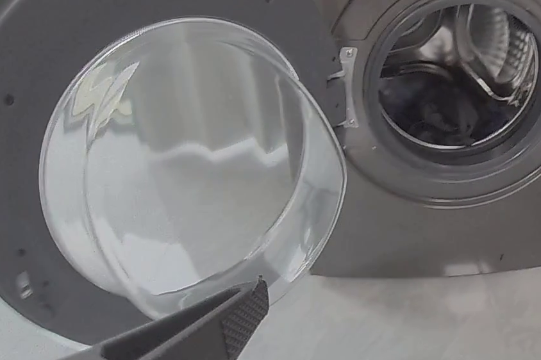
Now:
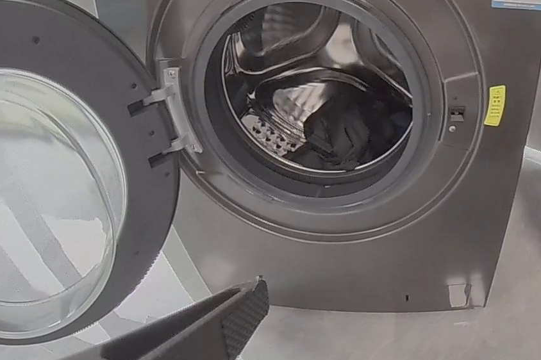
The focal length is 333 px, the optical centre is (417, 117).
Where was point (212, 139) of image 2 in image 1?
[367, 116]
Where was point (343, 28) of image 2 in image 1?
[444, 31]
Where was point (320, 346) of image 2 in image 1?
[426, 310]
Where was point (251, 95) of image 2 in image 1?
hidden
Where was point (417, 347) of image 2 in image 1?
[508, 300]
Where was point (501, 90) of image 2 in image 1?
out of view
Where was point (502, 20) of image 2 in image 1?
out of view
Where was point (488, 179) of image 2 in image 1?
out of view
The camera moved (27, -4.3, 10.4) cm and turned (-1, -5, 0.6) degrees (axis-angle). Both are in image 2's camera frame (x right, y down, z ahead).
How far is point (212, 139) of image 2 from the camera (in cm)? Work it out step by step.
Same point in image 1: (367, 116)
Lens distortion: too large to triangulate
Depth by eye ≈ 42.8 cm
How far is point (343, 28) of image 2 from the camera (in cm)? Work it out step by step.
Same point in image 1: (444, 31)
Lens distortion: small
With the camera's turn undone = (444, 31) rotated by (1, 5, -0.6) degrees = (473, 23)
Shift in x = 473 - 343 = 130 px
Pixels from centre = 473 - 417 = 56 px
Depth = (focal length * move right - pixels from centre * move ahead) / shift = (333 * 27 - 56 * 10.4) / 130 = (8991 - 582.4) / 130 = 8408.6 / 130 = 64.7 cm
